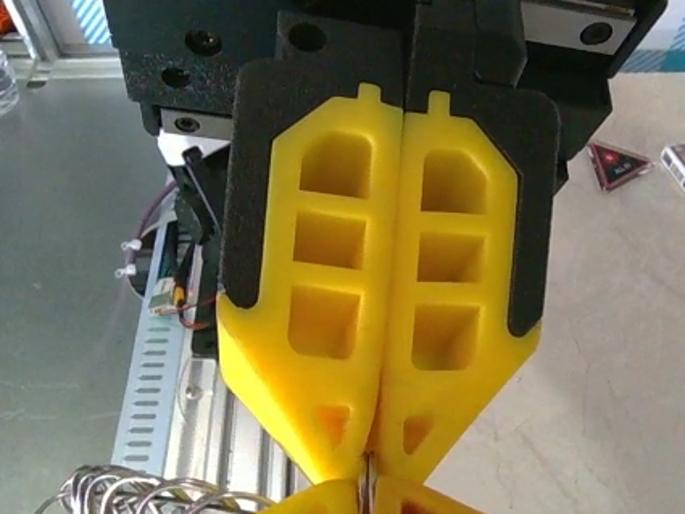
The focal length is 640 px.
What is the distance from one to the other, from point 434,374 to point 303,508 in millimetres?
28

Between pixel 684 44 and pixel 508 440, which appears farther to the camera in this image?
pixel 684 44

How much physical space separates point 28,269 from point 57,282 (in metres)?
0.03

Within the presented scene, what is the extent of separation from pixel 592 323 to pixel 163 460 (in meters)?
0.36

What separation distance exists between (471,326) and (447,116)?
3.3cm

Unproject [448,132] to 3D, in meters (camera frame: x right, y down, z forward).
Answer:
(0.017, -0.020, 0.100)

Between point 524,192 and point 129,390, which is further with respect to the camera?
point 129,390

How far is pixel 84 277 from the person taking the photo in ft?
1.83

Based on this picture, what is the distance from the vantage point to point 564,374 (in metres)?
0.50

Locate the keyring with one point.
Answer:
[365, 476]

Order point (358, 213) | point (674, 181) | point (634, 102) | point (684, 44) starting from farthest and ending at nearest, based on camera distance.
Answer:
point (684, 44) → point (634, 102) → point (674, 181) → point (358, 213)

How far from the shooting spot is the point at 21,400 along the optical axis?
0.49m

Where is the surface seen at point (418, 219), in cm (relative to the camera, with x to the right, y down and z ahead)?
(1.2, -0.6, 9.8)

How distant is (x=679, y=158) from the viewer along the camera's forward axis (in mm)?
614

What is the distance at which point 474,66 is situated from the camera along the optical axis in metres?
0.10

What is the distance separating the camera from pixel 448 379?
0.314ft

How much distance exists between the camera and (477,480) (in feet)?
1.48

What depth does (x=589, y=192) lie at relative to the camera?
0.61 meters
